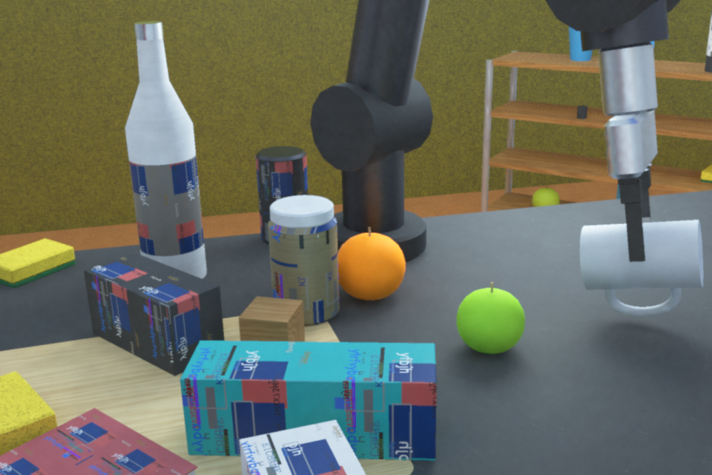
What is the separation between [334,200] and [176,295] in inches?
106.52

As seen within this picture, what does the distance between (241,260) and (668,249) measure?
0.516 m

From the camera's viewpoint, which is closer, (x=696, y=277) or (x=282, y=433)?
(x=282, y=433)

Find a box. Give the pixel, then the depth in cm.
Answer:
(153, 310), 76.7 cm

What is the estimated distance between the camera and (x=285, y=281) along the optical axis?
0.848 m

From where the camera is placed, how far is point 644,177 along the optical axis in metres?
0.845

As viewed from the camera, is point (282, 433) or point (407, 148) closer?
point (282, 433)

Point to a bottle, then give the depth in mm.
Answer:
[163,163], 919 mm

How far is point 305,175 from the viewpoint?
42.17 inches

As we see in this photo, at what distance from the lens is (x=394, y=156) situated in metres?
1.003

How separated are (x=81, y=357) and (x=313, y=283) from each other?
24.2 cm

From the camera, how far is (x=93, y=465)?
0.615 meters

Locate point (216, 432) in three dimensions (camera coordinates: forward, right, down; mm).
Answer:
(650, -111, 154)

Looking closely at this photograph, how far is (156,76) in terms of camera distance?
90.7cm

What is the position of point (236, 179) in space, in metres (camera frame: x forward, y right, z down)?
(3.346, -0.489, -0.238)

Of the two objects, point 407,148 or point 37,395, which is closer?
point 37,395

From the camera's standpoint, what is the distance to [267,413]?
64.0 centimetres

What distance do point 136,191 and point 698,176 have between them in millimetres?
1738

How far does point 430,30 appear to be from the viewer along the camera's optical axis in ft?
10.861
